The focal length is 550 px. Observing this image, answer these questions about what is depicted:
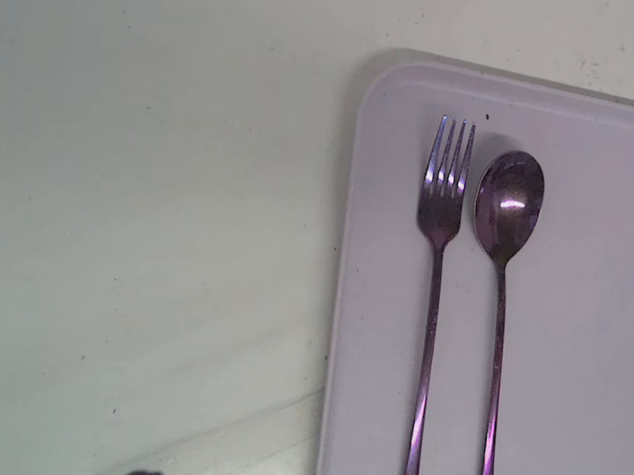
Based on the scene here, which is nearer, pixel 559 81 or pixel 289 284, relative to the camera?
pixel 289 284

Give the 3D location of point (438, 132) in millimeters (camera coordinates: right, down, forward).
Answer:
(64, -51, 274)

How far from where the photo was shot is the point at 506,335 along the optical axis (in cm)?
29.0

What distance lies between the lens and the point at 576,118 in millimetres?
296

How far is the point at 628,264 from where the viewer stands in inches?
11.88

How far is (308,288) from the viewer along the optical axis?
10.77 inches

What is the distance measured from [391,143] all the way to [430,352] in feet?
0.33

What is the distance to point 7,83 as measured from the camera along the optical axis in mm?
252

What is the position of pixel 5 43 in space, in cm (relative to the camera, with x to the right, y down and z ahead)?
(-13.0, -7.9, 25.1)

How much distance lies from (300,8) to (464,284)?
0.16 metres

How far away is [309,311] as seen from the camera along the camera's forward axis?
0.27 metres

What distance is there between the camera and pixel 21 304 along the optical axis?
255 millimetres

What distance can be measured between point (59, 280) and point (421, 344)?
167mm

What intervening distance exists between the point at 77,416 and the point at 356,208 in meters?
0.15

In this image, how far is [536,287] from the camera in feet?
0.96

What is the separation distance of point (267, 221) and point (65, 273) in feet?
0.28

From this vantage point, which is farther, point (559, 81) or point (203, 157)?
point (559, 81)

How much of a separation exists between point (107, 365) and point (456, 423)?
0.17 m

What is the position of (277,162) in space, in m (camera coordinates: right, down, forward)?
(-0.017, -0.035, 0.270)

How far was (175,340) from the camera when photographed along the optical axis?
0.27 meters

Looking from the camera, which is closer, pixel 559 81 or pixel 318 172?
pixel 318 172
